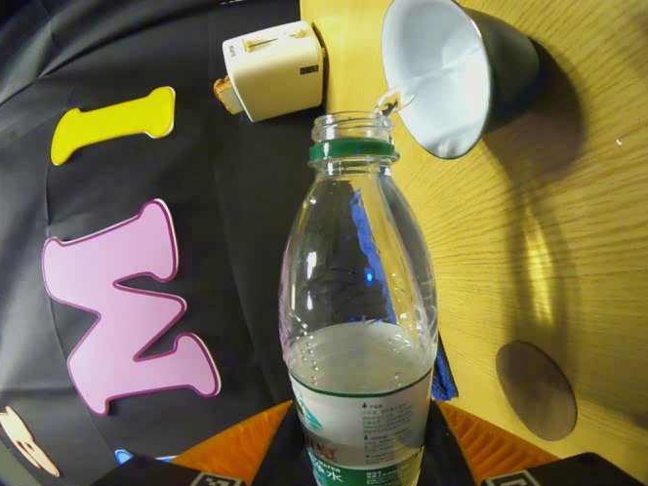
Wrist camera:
1. how far away is pixel <402, 265> from the camera in this shot
9.4 centimeters
2. how far away is pixel <207, 76> from the camera in this shot
59.6 centimeters
3. how far away is pixel <322, 128> from the camera in this shot
10.0 centimeters
4. how far away is pixel <430, 303> from the camera in this shot
9.9 centimeters
